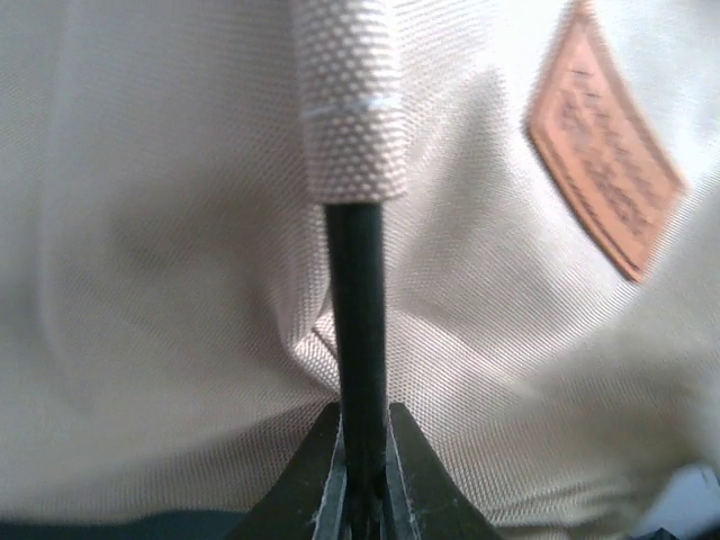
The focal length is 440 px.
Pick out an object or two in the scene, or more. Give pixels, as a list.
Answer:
- thin black pole (358,304)
- tan sleeve (349,101)
- label (608,191)

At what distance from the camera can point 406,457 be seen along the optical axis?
0.07 meters

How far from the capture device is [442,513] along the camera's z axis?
5.3cm

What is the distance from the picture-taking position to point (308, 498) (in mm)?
57

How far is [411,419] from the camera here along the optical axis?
8.1cm

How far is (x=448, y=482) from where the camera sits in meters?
0.06

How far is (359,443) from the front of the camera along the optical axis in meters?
0.07
